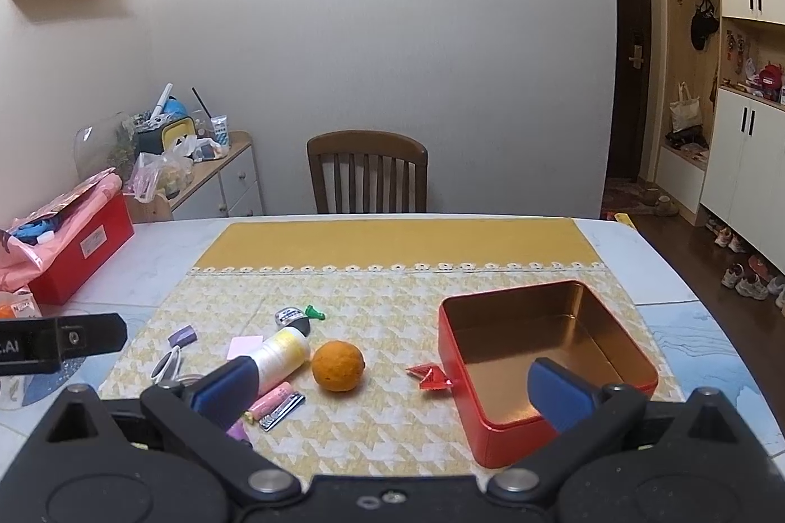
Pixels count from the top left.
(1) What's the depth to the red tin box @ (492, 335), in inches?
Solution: 18.8 inches.
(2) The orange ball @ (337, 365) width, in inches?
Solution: 2.1 inches.
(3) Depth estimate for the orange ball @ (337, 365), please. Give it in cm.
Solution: 40.1 centimeters.
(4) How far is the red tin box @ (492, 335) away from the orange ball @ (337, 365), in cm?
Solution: 18.9 centimeters.
